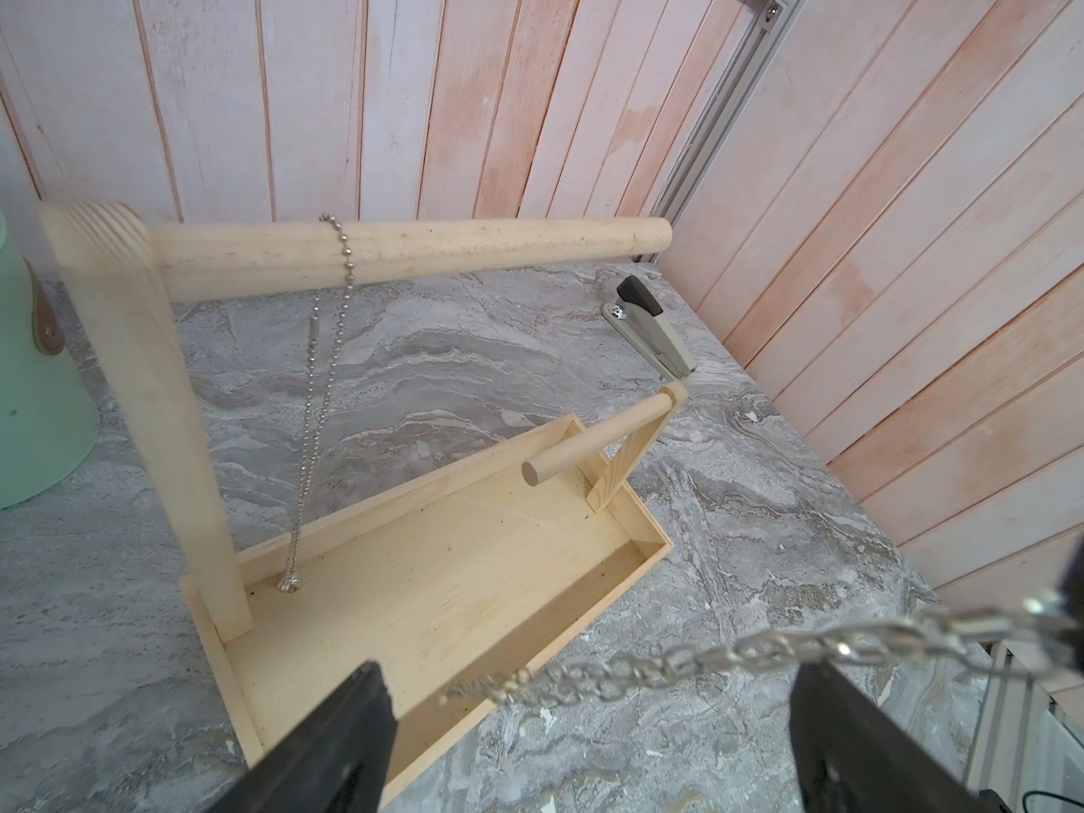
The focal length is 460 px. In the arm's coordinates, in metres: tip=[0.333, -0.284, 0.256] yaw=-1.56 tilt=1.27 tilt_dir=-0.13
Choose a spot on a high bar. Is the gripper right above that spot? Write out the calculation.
High bar: pixel (486, 246)
Spot straight below the gripper: (420, 806)
Gap right in the picture ≈ -0.044 m (measured parallel to the ground, though from here the point appears right of the landing spot)
Gap up in the picture ≈ 0.129 m
Picture right, in the arm's axes = (cos(yaw), sin(yaw)) = (cos(-1.56), sin(-1.56)) = (0.011, -1.000)
Picture up, in the arm's axes = (-sin(yaw), cos(yaw)) = (1.000, 0.011)
Move = gap right * picture right + gap up * picture up = -0.044 * (0.011, -1.000) + 0.129 * (1.000, 0.011) = (0.129, 0.045) m
Target = tip + move = (0.333, -0.284) + (0.129, 0.045) = (0.462, -0.239) m
Distance to move = sqrt(0.129^2 + 0.045^2) = 0.137 m
Lined up (within 0.02 m)? 0.137 >= 0.02, so no
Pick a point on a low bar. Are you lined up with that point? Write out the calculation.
Low bar: pixel (599, 440)
Spot straight below the gripper: (420, 806)
Gap right in the picture ≈ 0.046 m
Gap up in the picture ≈ 0.150 m
Picture right, in the arm's axes = (cos(yaw), sin(yaw)) = (cos(-1.56), sin(-1.56)) = (0.011, -1.000)
Picture up, in the arm's axes = (-sin(yaw), cos(yaw)) = (1.000, 0.011)
Move = gap right * picture right + gap up * picture up = 0.046 * (0.011, -1.000) + 0.150 * (1.000, 0.011) = (0.151, -0.044) m
Target = tip + move = (0.333, -0.284) + (0.151, -0.044) = (0.484, -0.328) m
Distance to move = sqrt(0.151^2 + (-0.044)^2) = 0.157 m
Lined up (within 0.02 m)? 0.157 >= 0.02, so no
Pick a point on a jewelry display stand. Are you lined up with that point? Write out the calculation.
Jewelry display stand: pixel (443, 584)
Spot straight below the gripper: (420, 806)
Gap right in the picture ≈ -0.014 m (measured parallel to the ground, though from here the point appears right of the landing spot)
Gap up in the picture ≈ 0.117 m
Picture right, in the arm's axes = (cos(yaw), sin(yaw)) = (cos(-1.56), sin(-1.56)) = (0.011, -1.000)
Picture up, in the arm's axes = (-sin(yaw), cos(yaw)) = (1.000, 0.011)
Move = gap right * picture right + gap up * picture up = -0.014 * (0.011, -1.000) + 0.117 * (1.000, 0.011) = (0.117, 0.015) m
Target = tip + move = (0.333, -0.284) + (0.117, 0.015) = (0.450, -0.269) m
Distance to move = sqrt(0.117^2 + 0.015^2) = 0.118 m
Lined up (within 0.02 m)? 0.118 >= 0.02, so no
